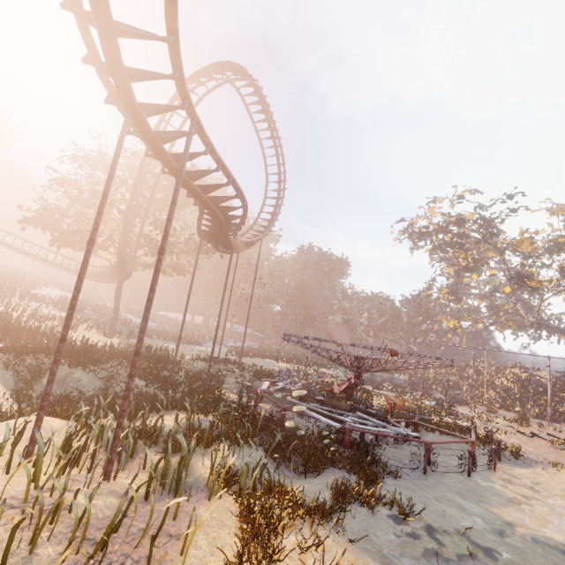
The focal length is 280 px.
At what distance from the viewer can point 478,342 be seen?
202ft

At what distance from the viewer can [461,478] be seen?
34.3 feet

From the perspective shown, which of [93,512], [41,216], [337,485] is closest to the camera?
[93,512]

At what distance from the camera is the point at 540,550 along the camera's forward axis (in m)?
6.79

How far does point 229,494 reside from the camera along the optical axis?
7.17m

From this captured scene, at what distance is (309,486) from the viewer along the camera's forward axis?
8055 millimetres

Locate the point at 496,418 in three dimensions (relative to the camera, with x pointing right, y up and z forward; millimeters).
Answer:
(18318, -11670, 24172)

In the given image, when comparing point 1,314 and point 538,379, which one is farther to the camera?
point 538,379

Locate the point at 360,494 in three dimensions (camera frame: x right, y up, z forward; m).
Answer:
(2.17, -5.90, 7.85)

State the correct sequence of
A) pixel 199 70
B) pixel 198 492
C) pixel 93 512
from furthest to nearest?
1. pixel 199 70
2. pixel 198 492
3. pixel 93 512

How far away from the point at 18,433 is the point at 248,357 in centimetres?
2839

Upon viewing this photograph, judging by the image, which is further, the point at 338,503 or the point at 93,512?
the point at 338,503

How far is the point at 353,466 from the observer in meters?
9.84

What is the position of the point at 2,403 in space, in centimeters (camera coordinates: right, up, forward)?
(-909, -391, 916)

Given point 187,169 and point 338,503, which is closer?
point 338,503

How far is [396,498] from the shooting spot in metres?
7.55

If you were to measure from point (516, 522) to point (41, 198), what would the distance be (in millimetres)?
34392

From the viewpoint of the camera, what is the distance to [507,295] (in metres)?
55.7

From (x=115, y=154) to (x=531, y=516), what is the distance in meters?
16.1

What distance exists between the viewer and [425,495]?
28.3 ft

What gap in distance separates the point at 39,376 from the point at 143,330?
998 cm

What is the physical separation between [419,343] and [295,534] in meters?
71.3

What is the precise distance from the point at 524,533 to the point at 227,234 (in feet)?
52.0
